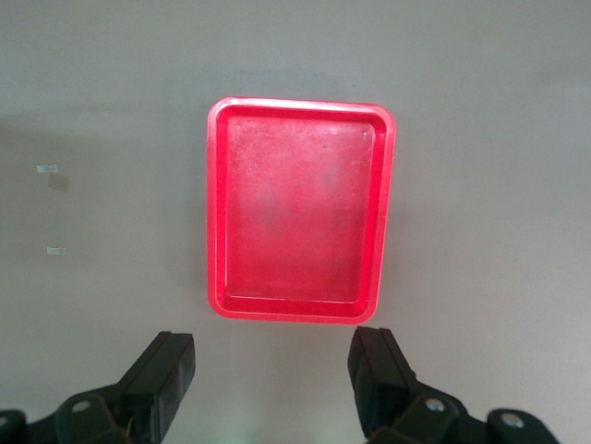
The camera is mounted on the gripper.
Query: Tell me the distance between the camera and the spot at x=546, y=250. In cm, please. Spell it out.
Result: fifty-six centimetres
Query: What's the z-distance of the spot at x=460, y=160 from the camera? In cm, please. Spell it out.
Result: fifty-three centimetres
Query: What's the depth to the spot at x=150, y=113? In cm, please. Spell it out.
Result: fifty-two centimetres
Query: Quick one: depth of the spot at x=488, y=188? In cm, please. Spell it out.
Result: fifty-four centimetres
